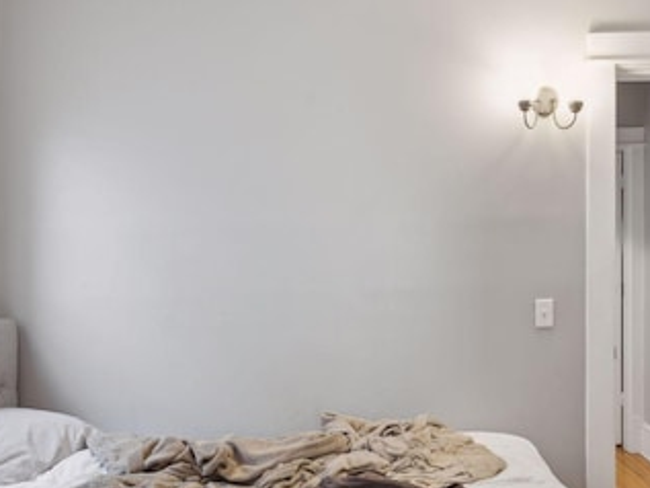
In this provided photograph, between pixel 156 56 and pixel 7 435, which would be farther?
pixel 156 56

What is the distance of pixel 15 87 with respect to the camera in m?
2.66

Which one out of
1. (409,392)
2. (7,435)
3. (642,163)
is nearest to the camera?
(7,435)

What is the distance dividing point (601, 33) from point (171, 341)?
2.18m

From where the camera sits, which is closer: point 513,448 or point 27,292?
point 513,448

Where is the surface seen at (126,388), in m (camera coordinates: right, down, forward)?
(-0.82, 0.60, 2.58)

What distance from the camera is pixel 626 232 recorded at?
4156 mm

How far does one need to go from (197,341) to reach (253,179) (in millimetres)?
709

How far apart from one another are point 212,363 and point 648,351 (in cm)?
291

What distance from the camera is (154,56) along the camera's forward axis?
8.70 ft

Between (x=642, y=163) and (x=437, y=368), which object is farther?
(x=642, y=163)

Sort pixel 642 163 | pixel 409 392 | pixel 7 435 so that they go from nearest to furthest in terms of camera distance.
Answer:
pixel 7 435 < pixel 409 392 < pixel 642 163

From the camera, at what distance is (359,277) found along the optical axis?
2608mm

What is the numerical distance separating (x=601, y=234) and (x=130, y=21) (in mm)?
2128

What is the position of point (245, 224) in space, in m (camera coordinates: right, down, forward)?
(-0.33, -0.08, 2.62)

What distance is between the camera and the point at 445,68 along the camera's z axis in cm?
264

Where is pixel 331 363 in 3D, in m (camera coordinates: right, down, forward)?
(0.03, 0.50, 2.59)

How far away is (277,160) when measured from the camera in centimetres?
263

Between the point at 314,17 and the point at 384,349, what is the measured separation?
1398 mm

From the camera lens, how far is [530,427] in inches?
101

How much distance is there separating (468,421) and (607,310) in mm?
734

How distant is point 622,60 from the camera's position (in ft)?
8.60

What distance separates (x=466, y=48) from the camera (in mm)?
2651
